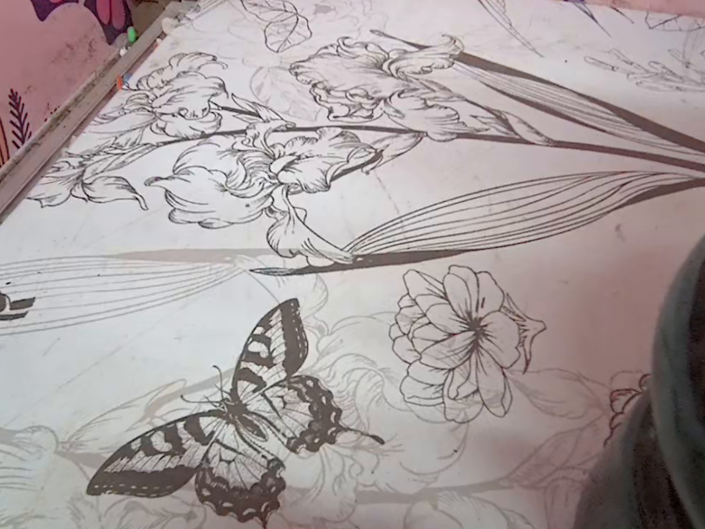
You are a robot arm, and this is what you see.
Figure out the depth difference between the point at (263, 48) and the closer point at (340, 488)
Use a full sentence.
The extra depth of the point at (263, 48) over the point at (340, 488) is 162 millimeters.

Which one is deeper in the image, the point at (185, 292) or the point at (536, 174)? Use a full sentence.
Depth comparison of the point at (536, 174) and the point at (185, 292): the farther is the point at (536, 174).

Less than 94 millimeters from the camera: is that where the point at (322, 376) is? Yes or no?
no

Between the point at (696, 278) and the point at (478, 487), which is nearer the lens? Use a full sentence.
In the depth comparison of the point at (478, 487) and the point at (696, 278), the closer one is the point at (696, 278).

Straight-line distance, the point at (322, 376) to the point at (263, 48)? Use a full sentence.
The 3D distance between the point at (322, 376) and the point at (263, 48) comes to 210 millimeters.

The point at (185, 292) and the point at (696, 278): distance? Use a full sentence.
The estimated distance from the point at (696, 278) to the point at (185, 292) is 178 millimeters.

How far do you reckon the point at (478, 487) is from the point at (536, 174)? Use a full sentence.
The 3D distance between the point at (478, 487) and the point at (536, 174) comes to 144 millimeters.

